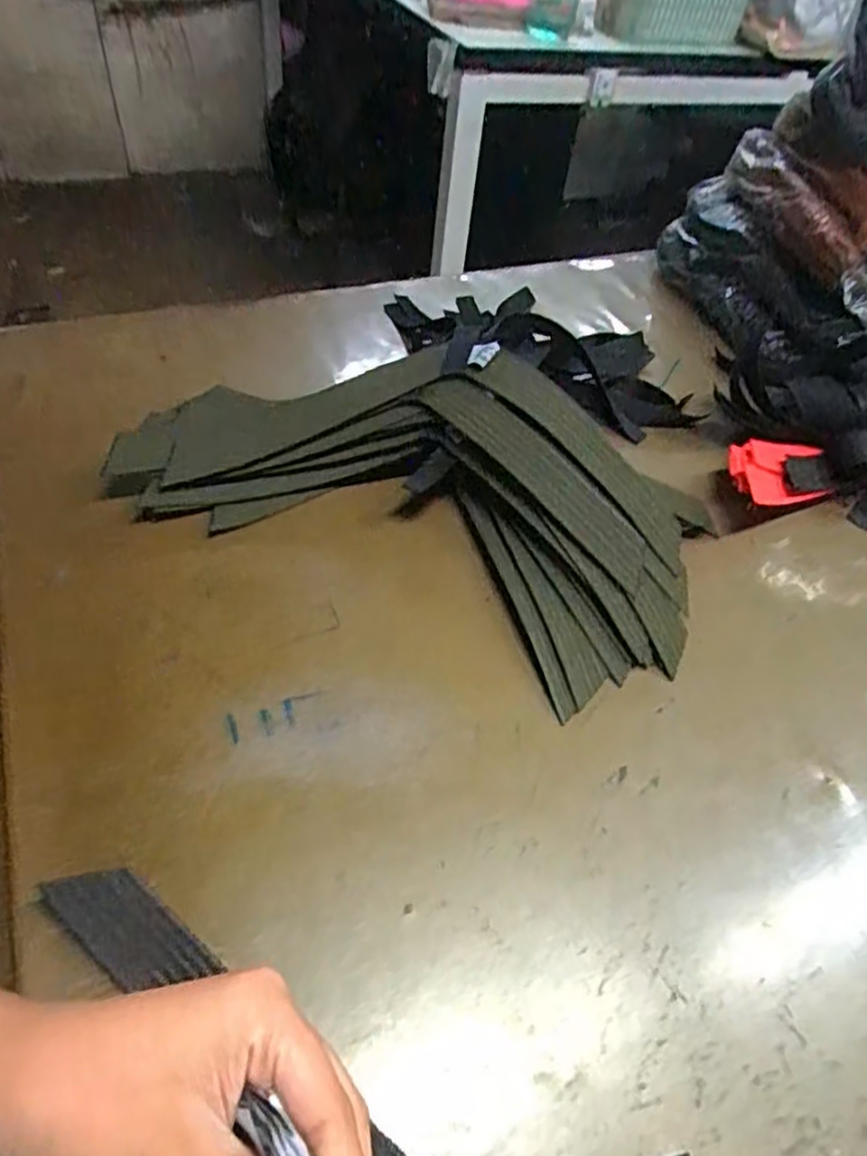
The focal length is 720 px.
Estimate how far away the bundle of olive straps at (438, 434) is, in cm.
44.6
